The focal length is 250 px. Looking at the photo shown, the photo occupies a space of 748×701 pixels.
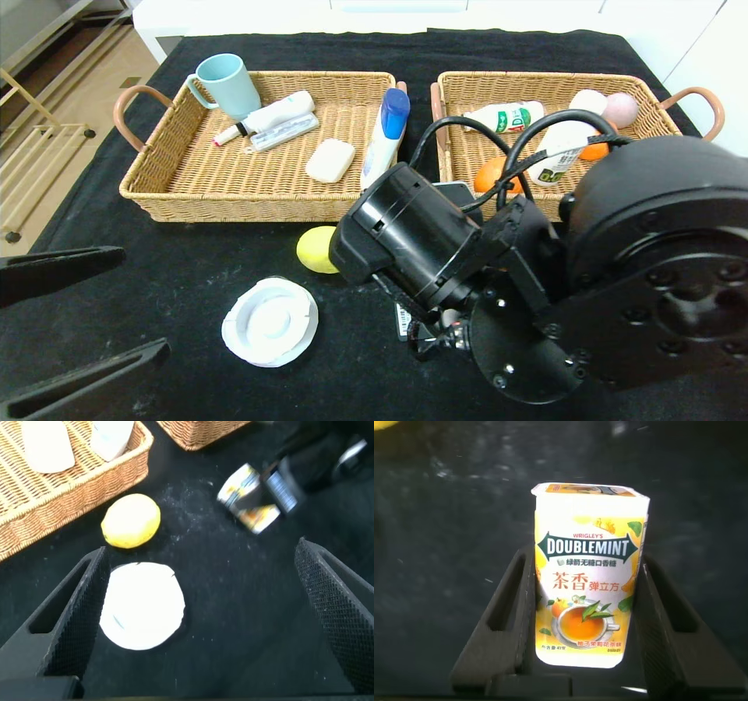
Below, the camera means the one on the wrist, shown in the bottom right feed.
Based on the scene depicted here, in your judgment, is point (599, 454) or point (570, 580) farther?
point (599, 454)

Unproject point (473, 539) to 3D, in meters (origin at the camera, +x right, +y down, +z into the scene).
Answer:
(-0.063, -0.015, 0.184)

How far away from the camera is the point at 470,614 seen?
0.20 m

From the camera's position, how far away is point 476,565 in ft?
0.62

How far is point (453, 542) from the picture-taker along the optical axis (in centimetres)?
18.5

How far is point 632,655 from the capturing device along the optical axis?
209 mm

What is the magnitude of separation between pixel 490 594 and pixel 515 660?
13.1 centimetres

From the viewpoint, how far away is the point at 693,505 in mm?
169

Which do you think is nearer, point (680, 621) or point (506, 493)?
point (680, 621)

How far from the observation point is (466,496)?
0.17 m

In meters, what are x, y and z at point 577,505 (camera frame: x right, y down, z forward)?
(0.007, -0.023, 0.104)

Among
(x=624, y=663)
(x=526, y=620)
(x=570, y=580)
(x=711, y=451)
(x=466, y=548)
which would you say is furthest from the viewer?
(x=624, y=663)

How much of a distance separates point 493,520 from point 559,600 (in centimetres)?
9.1

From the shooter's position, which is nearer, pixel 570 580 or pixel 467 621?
pixel 570 580

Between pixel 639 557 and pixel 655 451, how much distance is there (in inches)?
3.39

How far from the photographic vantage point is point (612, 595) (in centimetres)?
11.5

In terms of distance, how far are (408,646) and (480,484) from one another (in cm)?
15.3

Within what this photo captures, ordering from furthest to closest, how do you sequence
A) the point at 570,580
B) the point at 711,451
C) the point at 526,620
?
the point at 711,451 → the point at 570,580 → the point at 526,620

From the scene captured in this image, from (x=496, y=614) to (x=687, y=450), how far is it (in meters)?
0.15

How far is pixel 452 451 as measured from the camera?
0.546ft

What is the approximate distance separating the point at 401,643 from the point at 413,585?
5.8cm

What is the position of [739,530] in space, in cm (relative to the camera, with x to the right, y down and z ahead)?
(12.3, -2.1, 17.2)

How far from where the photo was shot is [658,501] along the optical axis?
0.17m
